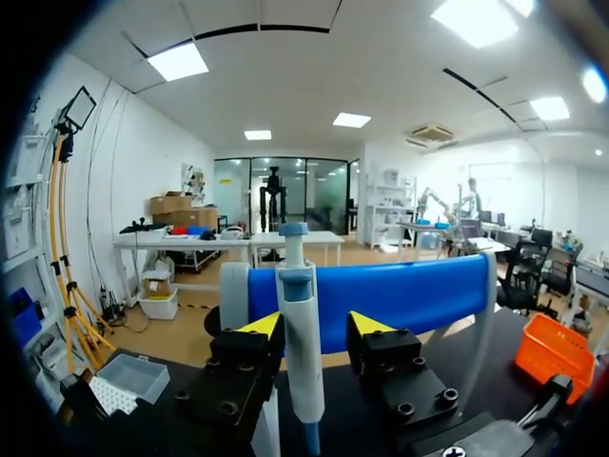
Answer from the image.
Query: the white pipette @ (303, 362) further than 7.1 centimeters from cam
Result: yes
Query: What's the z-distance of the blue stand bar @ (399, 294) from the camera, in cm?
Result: Approximately 15.5 centimeters.
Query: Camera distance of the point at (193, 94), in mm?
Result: 1911 millimeters or so.
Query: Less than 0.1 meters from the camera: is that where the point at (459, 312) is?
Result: no
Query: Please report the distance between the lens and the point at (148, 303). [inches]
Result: Looks like 52.7 inches.
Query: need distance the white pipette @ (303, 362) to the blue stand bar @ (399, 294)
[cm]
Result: 9.7 centimeters
